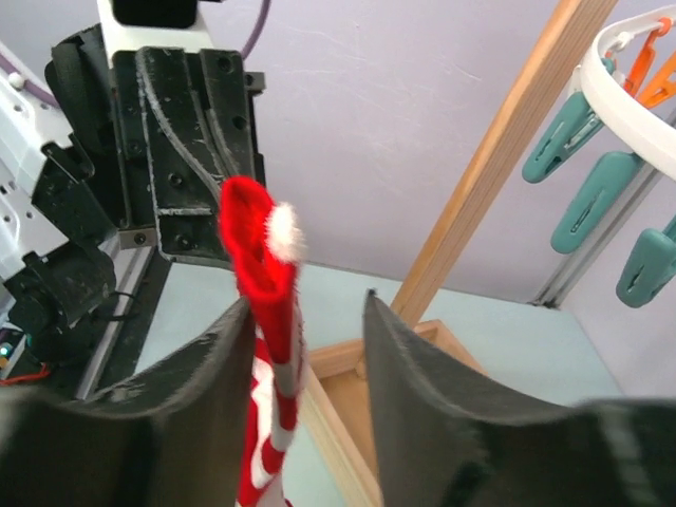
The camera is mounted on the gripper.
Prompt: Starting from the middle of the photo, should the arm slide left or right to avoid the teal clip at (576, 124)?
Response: left

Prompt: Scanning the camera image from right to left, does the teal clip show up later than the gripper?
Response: no

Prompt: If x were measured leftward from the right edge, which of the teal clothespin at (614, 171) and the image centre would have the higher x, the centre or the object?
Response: the centre

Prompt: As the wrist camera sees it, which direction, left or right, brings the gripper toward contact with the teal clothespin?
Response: right

